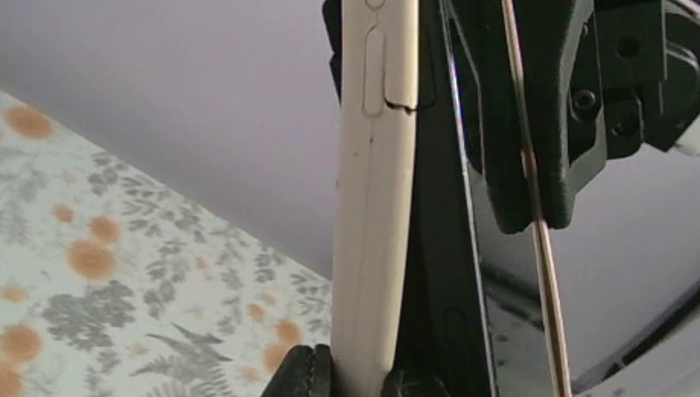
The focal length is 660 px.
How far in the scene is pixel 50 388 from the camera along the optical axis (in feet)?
1.546

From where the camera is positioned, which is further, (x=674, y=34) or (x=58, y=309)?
(x=58, y=309)

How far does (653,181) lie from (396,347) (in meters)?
0.741

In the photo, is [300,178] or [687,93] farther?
[300,178]

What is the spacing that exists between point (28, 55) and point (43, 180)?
17.8cm

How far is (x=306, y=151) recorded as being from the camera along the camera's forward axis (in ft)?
2.435

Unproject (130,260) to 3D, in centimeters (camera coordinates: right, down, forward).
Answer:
(-19.8, 5.5, 59.8)

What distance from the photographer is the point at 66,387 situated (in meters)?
0.478

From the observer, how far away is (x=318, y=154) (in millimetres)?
745

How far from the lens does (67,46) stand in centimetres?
68.7

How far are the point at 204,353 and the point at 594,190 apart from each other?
462 mm

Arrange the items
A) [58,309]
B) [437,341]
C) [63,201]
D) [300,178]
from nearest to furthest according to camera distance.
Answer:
[437,341]
[58,309]
[63,201]
[300,178]

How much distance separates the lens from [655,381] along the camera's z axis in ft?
1.525

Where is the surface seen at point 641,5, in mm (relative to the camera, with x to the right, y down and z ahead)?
(83, -55, 184)

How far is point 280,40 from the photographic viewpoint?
26.58 inches

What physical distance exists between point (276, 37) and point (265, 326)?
0.290 m

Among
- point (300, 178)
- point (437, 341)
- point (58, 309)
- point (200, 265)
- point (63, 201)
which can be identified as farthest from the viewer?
point (300, 178)

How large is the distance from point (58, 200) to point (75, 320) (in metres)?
0.130

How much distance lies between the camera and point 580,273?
0.817 m

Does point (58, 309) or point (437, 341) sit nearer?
point (437, 341)

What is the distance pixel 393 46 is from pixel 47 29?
703 mm

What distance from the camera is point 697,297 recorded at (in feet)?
2.714

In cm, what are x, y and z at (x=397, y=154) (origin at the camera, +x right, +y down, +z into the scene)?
(0.6, -0.5, 7.8)
